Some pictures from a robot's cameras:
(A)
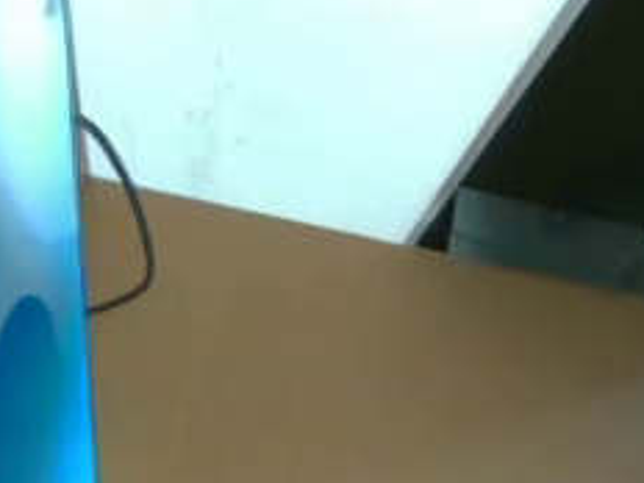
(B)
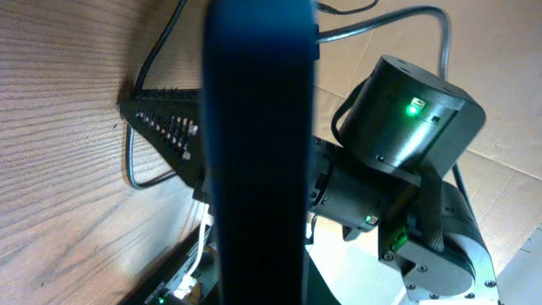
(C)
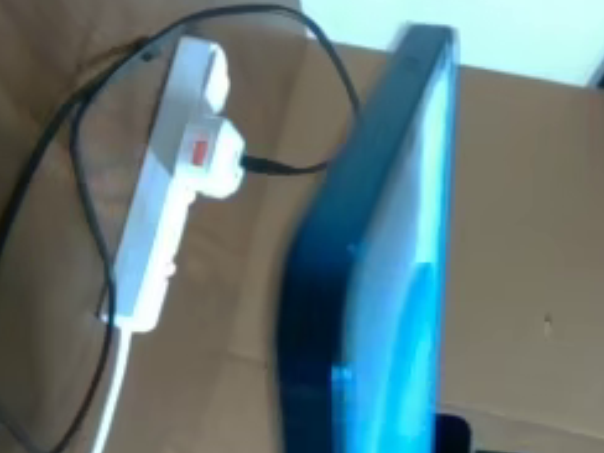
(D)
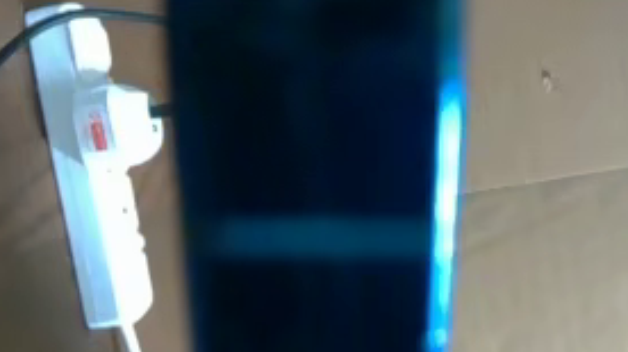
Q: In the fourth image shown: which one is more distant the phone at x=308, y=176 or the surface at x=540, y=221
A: The surface at x=540, y=221.
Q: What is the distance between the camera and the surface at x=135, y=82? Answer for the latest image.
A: 629 millimeters.
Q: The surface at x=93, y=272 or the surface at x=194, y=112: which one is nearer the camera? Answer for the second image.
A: The surface at x=194, y=112.
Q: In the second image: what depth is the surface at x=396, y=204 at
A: 184 millimeters.
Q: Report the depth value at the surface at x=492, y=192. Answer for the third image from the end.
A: 753 millimeters.
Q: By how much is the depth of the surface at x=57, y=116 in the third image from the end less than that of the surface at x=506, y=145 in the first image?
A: 756 millimeters.
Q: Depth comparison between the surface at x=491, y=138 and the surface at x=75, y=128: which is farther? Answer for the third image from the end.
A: The surface at x=491, y=138.
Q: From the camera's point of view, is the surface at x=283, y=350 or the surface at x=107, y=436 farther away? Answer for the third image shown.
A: The surface at x=107, y=436.
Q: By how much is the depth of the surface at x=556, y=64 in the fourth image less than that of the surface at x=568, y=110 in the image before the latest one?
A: 136 millimeters.
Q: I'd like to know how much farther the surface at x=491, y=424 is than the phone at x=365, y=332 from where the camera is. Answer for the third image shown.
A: 819 millimeters.
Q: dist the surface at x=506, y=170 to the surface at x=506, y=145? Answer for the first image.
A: 53 millimeters.
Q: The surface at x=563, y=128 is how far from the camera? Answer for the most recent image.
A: 836 millimeters.
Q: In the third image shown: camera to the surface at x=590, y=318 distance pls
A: 915 millimeters.
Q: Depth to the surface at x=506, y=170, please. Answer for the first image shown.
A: 970 millimeters.
